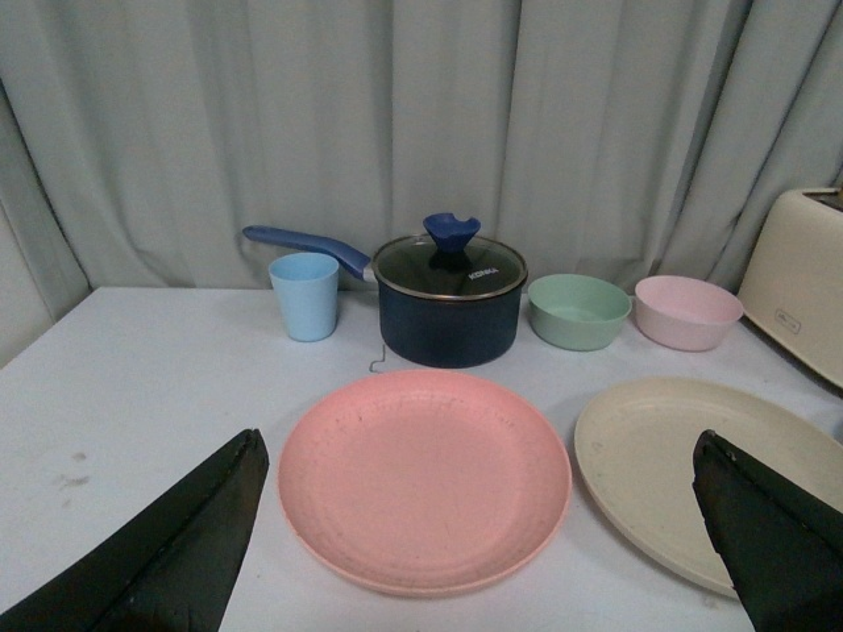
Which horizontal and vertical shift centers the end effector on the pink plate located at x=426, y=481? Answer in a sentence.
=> Depth aside, aligning with the pink plate needs a move of 0.4 cm to the left and 25.8 cm down.
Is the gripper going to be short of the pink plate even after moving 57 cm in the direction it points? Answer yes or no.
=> No.
